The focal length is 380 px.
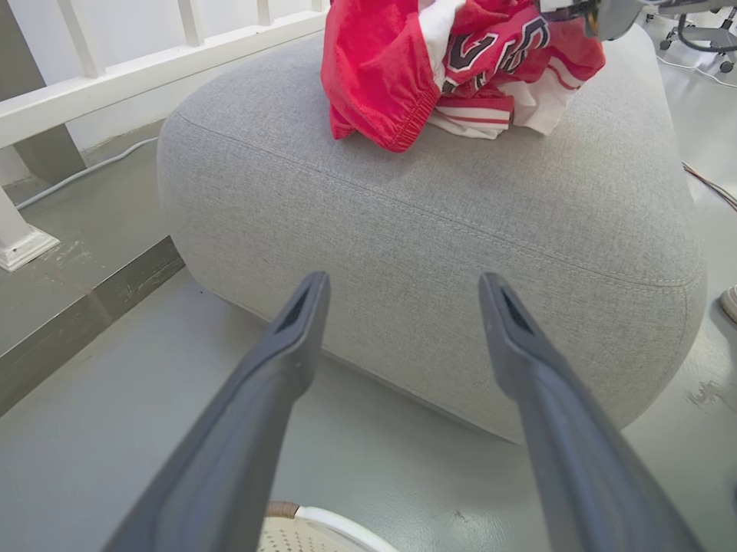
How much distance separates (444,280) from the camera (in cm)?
29.5

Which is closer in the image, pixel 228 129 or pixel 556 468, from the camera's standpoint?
pixel 556 468

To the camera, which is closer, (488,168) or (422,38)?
(422,38)

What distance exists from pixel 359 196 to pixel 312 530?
0.894 ft

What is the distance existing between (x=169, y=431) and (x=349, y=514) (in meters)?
0.241

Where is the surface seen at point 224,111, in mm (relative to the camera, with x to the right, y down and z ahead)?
(-137, -157, 355)

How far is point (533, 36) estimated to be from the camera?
234 mm

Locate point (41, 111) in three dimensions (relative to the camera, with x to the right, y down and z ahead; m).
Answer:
(-0.437, -0.220, 0.495)

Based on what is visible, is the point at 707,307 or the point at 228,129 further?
the point at 707,307

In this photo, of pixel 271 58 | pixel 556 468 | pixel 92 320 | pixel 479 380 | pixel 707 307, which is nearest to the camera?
pixel 556 468

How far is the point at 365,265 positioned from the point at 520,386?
244 millimetres

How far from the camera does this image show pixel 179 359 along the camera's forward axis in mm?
536

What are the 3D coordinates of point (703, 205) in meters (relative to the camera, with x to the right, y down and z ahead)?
(0.928, -0.194, 0.950)

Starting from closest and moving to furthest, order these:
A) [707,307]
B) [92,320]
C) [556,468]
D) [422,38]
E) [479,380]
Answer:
[556,468]
[422,38]
[479,380]
[92,320]
[707,307]

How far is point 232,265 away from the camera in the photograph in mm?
411

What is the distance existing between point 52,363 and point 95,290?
106 mm

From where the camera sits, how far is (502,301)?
0.095 meters

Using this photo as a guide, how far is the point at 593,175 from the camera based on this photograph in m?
0.297

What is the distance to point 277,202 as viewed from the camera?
333mm

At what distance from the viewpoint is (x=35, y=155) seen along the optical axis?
672 mm

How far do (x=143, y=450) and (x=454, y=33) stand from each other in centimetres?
54.2

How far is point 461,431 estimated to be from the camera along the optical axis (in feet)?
1.633

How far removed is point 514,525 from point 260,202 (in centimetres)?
45.4
